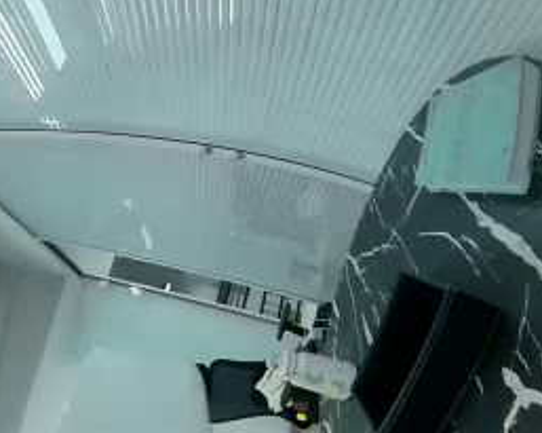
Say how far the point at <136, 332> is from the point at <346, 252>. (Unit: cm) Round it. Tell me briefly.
Straight line: 208 cm.
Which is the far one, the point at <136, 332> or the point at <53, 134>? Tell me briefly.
Looks like the point at <136, 332>.
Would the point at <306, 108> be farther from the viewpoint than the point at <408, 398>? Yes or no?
yes
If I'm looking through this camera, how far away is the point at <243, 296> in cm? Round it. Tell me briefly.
326 cm or so.
